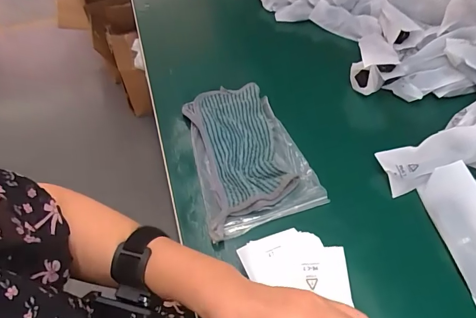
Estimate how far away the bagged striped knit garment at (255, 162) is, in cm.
50.8
